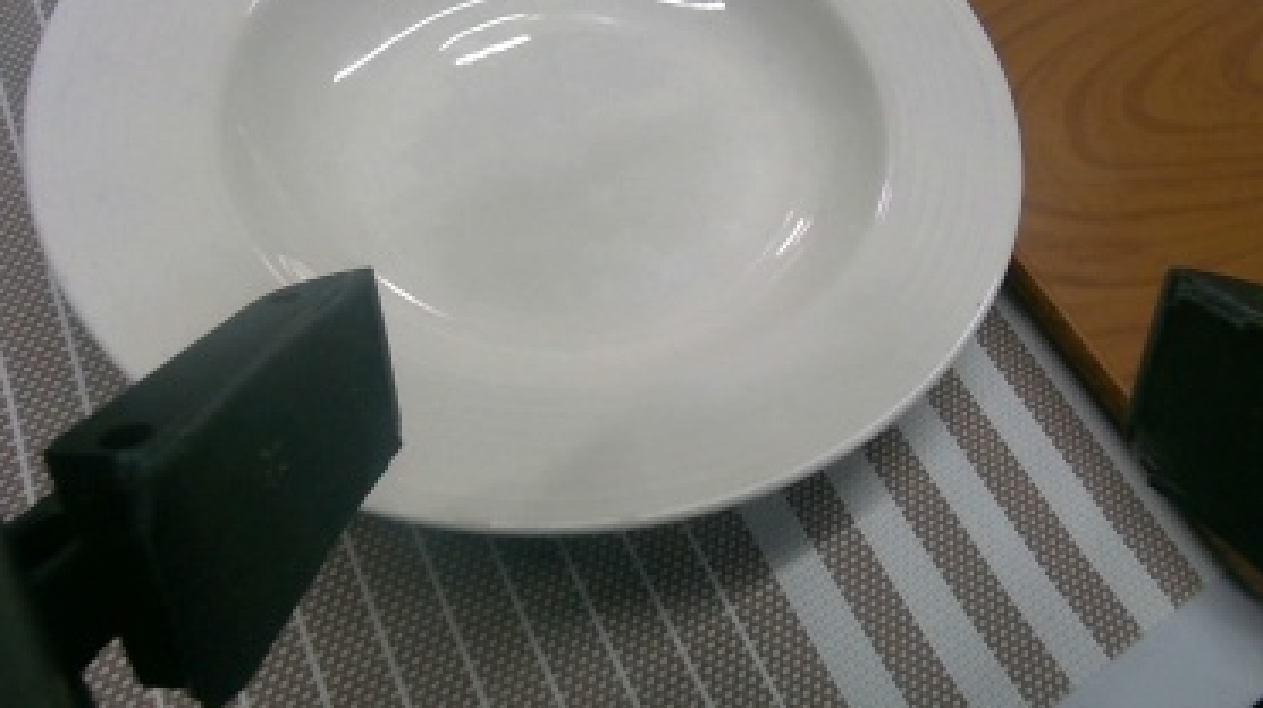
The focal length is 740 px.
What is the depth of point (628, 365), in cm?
16.3
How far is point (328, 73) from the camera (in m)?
0.185
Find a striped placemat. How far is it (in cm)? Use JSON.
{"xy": [856, 624], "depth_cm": 15.8}
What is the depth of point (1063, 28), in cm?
24.5
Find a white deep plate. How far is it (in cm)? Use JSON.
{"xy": [658, 158], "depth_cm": 19.5}
